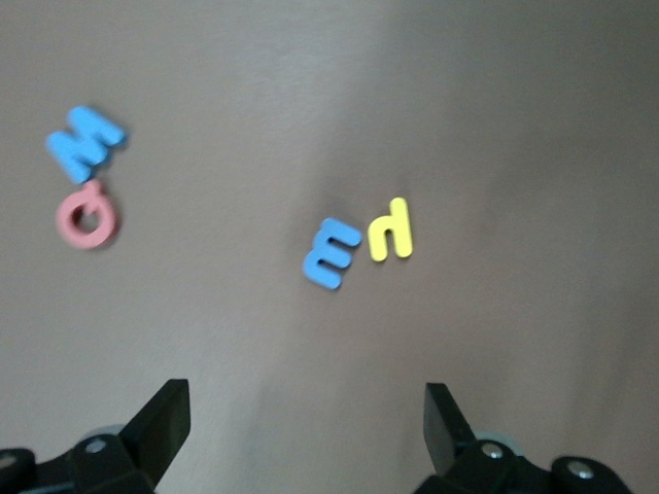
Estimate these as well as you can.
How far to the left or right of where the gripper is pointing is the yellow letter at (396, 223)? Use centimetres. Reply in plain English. Should be 4.6 cm right.
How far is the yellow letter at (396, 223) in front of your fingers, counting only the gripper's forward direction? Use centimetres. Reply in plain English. Looks like 6.6 cm.
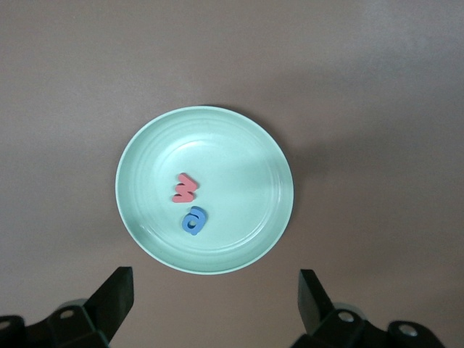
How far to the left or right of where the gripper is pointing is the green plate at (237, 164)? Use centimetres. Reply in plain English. Should be 1.4 cm right.
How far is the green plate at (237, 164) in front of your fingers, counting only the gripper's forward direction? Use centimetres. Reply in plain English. Looks like 16.6 cm.
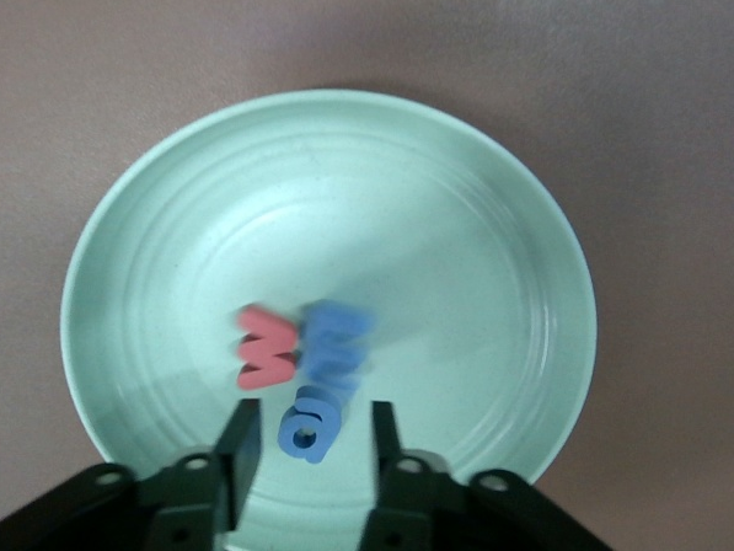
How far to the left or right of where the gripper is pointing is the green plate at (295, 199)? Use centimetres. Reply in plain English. Should be 0.8 cm left.
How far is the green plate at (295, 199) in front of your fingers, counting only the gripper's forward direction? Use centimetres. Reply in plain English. Looks like 2.4 cm.
